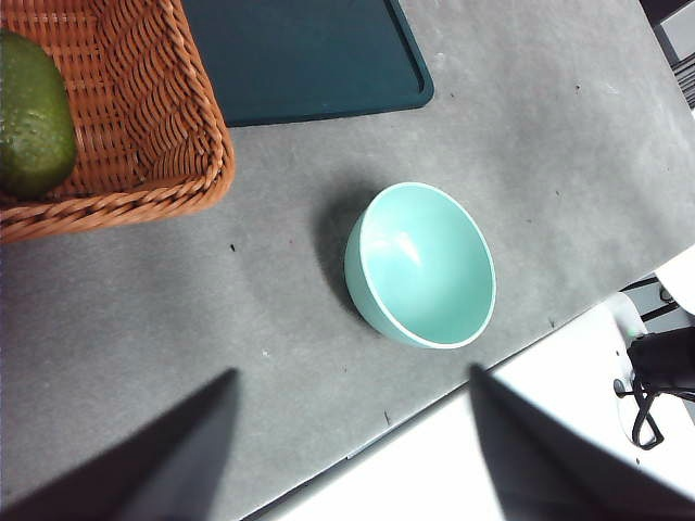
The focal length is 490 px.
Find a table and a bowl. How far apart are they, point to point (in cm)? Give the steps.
Table: at (218, 294), depth ≈ 30.7 cm
Bowl: at (422, 266), depth ≈ 40.0 cm
Difference across the image ≈ 14.1 cm
Depth difference = 40.0 - 30.7 = 9.3 cm
Total distance = sqrt(difference across the image^2 + depth difference^2) = sqrt(14.1^2 + 9.3^2) = 16.9 cm
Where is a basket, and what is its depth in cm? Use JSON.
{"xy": [164, 121], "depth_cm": 28.5}
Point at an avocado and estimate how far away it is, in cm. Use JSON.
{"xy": [33, 114], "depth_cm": 22.6}
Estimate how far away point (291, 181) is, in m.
0.36
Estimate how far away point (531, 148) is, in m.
0.56
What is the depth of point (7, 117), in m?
0.22
